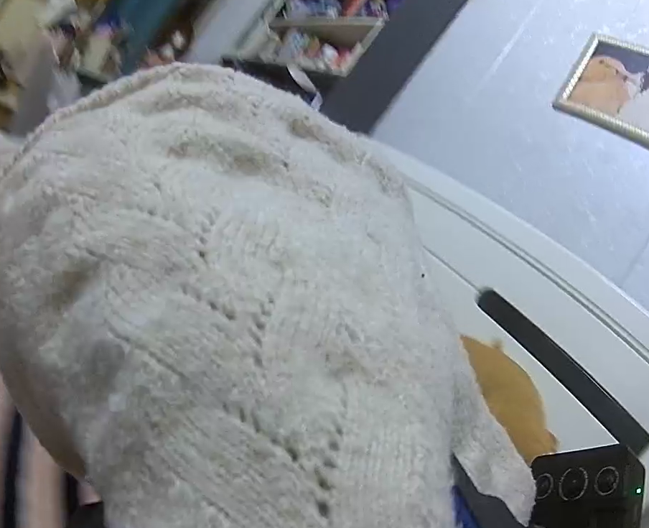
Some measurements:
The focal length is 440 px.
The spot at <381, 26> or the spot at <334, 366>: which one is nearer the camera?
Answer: The spot at <334, 366>
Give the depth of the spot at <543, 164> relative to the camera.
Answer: 1.185 meters
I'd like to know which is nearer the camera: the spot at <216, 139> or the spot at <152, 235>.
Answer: The spot at <152, 235>
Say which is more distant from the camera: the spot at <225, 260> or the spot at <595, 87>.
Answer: The spot at <595, 87>
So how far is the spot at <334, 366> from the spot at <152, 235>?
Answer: 0.050 meters
